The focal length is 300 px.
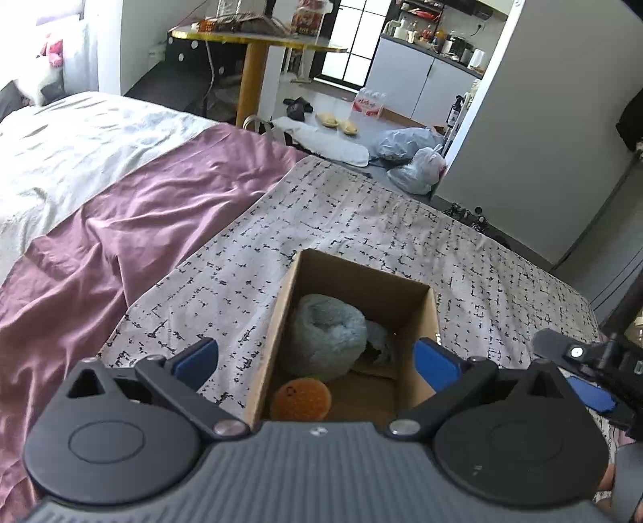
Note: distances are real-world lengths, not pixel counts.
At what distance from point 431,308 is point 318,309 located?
11.8cm

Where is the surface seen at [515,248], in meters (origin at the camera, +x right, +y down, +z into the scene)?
(1.090, -0.116, 1.389)

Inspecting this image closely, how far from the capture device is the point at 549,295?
50.8 centimetres

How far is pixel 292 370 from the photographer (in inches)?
10.71

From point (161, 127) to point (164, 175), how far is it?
23.8 centimetres

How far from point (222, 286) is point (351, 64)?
120.05 inches

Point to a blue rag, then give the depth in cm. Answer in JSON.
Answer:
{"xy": [382, 346], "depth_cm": 31.2}

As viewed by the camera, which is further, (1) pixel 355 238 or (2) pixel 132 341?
(1) pixel 355 238

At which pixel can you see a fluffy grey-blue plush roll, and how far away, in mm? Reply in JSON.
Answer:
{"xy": [328, 336], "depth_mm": 263}

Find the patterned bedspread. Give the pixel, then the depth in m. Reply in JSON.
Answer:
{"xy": [362, 225], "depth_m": 0.517}

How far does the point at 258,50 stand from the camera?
72.8cm

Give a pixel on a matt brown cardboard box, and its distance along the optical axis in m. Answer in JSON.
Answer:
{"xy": [422, 318], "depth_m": 0.304}

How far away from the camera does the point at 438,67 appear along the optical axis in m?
1.870

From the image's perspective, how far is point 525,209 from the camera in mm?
1300

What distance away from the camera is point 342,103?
2.363 m

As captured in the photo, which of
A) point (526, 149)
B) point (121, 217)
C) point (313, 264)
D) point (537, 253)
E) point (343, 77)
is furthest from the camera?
point (343, 77)

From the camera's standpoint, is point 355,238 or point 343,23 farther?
point 343,23

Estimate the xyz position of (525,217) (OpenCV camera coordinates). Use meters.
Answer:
(1.133, -0.278, 1.326)

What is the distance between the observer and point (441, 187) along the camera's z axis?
1.447 m

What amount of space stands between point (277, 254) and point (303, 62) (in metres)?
3.003

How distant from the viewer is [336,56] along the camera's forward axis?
251.9 cm
